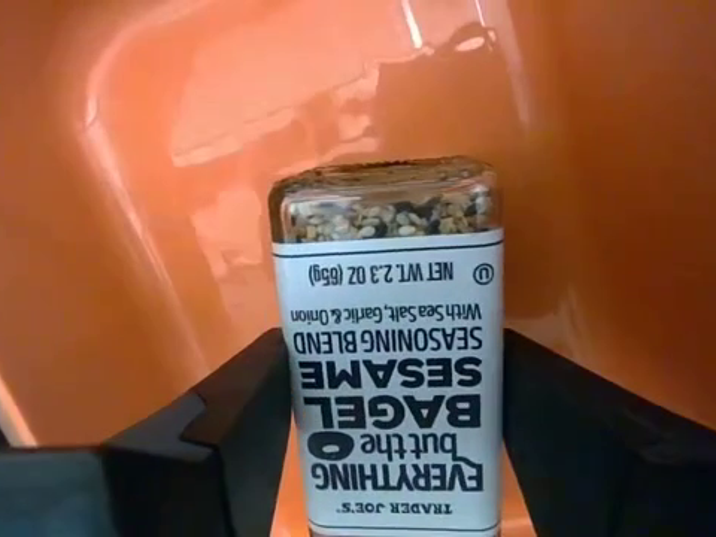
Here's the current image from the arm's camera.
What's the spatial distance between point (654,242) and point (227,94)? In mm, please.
100 mm.
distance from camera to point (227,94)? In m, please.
0.117 m.
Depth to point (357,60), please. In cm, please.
11.2 cm.
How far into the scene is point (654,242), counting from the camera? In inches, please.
3.8 in.
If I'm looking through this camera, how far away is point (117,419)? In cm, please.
11.6 cm.
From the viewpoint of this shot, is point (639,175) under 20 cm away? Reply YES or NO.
YES.
